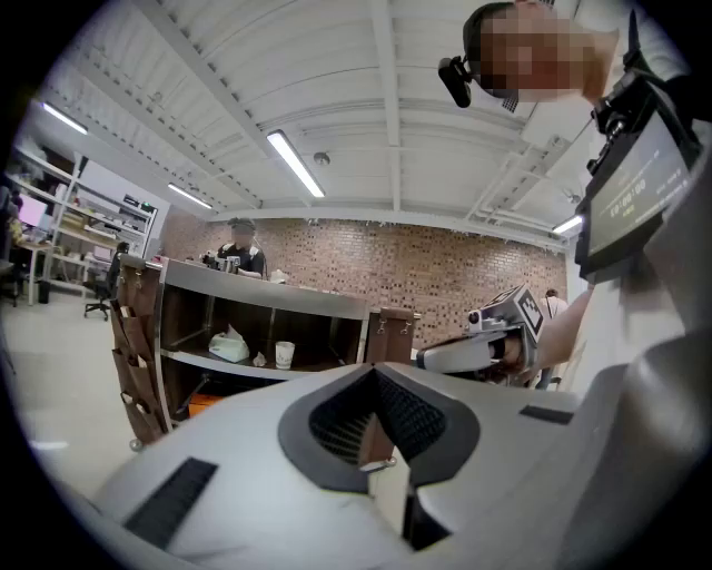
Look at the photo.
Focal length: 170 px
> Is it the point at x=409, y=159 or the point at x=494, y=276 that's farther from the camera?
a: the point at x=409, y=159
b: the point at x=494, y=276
b
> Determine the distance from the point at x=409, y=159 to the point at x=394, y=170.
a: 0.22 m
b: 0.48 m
a
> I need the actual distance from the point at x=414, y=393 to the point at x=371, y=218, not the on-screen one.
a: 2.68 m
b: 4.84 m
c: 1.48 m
a
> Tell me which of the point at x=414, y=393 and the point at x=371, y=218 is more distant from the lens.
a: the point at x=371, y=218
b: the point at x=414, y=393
a
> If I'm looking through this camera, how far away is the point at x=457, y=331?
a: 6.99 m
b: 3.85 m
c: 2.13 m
c
